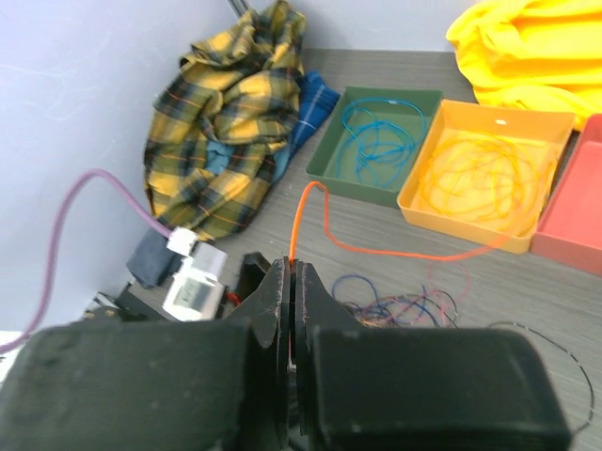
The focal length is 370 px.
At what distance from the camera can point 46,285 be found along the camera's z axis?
28.01 inches

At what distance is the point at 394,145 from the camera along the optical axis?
0.662m

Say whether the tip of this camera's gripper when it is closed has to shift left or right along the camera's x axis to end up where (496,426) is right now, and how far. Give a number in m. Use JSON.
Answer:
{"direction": "right", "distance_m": 0.018}

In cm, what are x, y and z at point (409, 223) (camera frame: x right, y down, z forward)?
(16.9, -0.3, 57.9)

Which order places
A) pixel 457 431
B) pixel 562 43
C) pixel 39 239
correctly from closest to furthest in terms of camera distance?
pixel 457 431, pixel 562 43, pixel 39 239

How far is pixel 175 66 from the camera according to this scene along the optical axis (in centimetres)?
79.3

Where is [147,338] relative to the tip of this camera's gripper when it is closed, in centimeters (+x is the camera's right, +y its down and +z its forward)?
(-1.1, -0.8, -11.6)

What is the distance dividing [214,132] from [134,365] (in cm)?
69.1

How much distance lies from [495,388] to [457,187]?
1.958 feet

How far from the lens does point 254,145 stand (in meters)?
0.692

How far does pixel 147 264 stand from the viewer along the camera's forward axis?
759mm

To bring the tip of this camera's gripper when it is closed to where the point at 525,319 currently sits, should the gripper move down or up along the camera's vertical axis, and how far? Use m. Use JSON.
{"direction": "down", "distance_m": 0.102}

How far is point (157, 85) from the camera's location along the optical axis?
0.775 m

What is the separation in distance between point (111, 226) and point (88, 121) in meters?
0.221

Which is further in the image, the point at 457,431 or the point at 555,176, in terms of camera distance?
the point at 555,176

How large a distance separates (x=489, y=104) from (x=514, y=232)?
220mm

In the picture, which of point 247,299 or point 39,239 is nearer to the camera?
point 247,299

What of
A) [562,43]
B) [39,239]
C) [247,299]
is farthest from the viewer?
[39,239]

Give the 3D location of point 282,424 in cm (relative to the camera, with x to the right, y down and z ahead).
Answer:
(-0.4, 4.1, 7.5)

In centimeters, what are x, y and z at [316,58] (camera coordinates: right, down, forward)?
(3.3, -39.4, 86.8)

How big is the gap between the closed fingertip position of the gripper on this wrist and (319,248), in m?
0.484

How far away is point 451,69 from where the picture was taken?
691 mm

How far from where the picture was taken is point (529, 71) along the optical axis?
532 millimetres

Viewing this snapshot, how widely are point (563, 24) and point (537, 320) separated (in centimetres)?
39.5

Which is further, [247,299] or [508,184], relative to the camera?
[508,184]

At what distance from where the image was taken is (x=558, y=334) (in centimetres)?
44.1

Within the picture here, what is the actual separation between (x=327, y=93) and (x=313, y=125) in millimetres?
73
